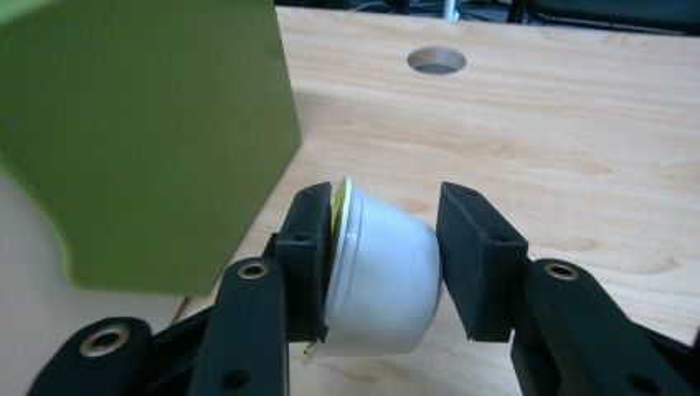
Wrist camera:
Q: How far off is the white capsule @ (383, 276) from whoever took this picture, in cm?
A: Close to 8.0 cm.
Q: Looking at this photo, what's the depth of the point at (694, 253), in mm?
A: The point at (694, 253) sits about 171 mm away.
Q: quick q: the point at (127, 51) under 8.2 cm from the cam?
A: no
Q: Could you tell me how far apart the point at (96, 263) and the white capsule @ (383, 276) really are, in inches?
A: About 3.6 in.
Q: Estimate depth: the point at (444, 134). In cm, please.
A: Looks like 24.1 cm.
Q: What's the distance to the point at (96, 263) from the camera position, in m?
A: I'd say 0.111 m.
